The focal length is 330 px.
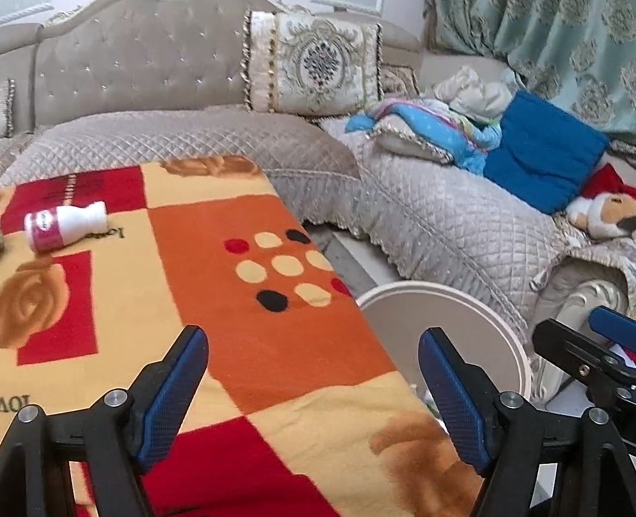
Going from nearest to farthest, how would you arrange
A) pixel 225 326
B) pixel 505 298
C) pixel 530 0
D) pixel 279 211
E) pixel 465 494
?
pixel 465 494 < pixel 225 326 < pixel 279 211 < pixel 505 298 < pixel 530 0

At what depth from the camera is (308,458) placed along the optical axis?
0.638 feet

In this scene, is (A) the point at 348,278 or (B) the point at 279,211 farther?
(A) the point at 348,278

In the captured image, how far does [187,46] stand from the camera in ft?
3.983

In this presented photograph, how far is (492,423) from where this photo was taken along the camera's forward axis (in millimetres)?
69

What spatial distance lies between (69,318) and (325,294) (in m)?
0.256

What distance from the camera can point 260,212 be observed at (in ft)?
1.464

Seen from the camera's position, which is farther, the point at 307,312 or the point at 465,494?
the point at 307,312

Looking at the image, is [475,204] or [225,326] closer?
[225,326]

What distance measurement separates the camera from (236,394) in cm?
22.7

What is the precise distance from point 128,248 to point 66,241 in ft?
0.277

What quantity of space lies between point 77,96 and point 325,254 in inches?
53.98

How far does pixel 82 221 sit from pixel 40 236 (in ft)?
0.189

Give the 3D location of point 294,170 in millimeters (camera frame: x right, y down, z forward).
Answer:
(-81, -313, 1155)

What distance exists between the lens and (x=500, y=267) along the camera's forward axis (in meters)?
0.715

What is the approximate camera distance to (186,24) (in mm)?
1168

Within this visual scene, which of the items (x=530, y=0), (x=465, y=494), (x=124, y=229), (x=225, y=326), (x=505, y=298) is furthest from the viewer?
(x=530, y=0)

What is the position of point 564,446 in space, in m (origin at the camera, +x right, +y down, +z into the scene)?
(0.064, 0.050, 0.059)

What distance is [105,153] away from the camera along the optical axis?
90.3 cm

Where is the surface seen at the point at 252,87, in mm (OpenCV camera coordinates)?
(-300, -783, 1369)

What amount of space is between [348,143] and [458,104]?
49.6cm

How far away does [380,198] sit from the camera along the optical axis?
117.2 centimetres

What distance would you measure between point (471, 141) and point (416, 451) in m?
1.133
